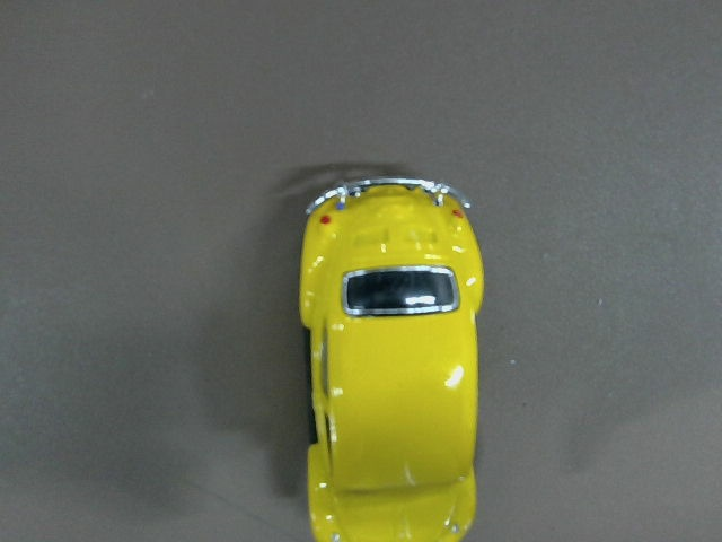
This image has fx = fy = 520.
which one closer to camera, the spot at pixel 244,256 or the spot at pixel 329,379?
The spot at pixel 329,379.
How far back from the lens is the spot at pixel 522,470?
174 mm.
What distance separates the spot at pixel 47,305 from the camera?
151 mm.
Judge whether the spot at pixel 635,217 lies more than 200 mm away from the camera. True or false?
False.
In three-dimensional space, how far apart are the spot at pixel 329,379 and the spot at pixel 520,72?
97 mm.
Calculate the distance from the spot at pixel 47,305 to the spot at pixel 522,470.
158 mm.
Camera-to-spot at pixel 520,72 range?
143 mm.
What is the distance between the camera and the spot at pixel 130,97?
139 mm.
